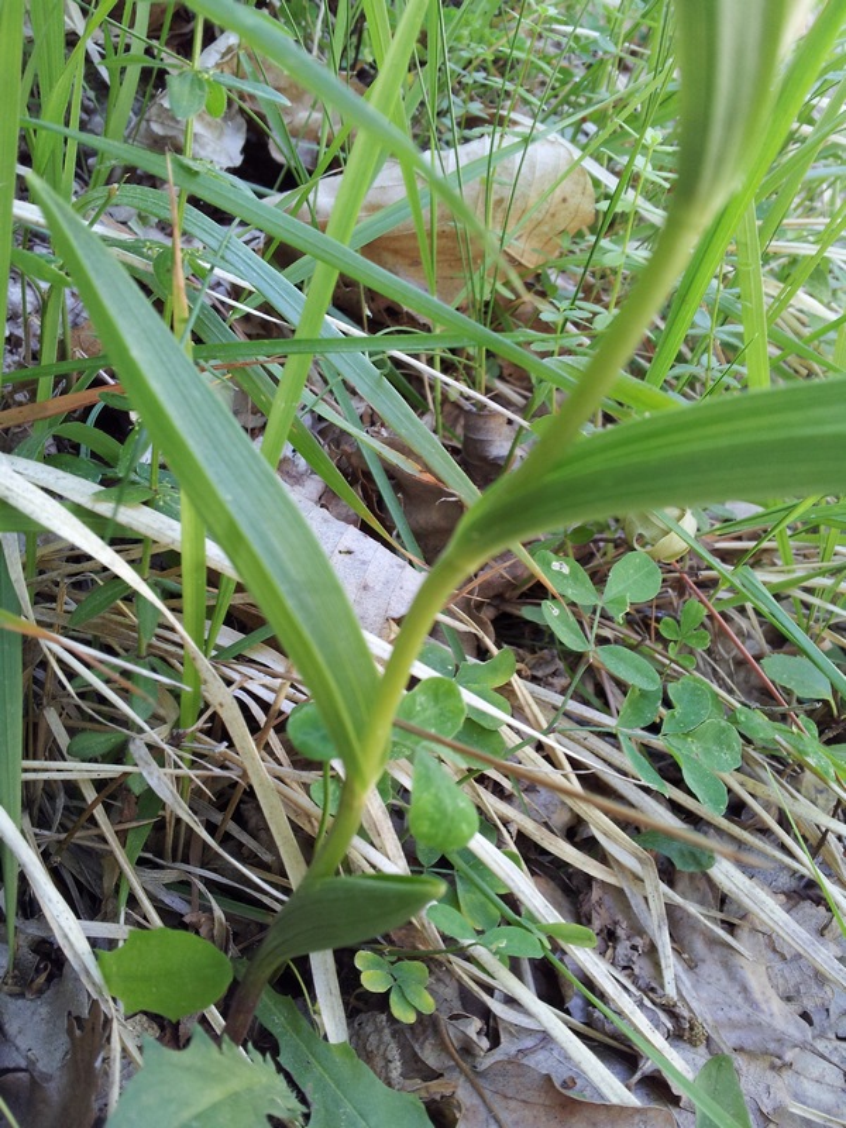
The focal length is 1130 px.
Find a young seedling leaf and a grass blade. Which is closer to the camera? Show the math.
Young seedling leaf: at (167, 972), depth ≈ 18.4 cm
Grass blade: at (227, 485), depth ≈ 15.1 cm
Depths: 15.1 < 18.4
Answer: grass blade
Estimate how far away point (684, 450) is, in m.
0.14
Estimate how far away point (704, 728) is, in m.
0.26
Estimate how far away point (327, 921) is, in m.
0.17
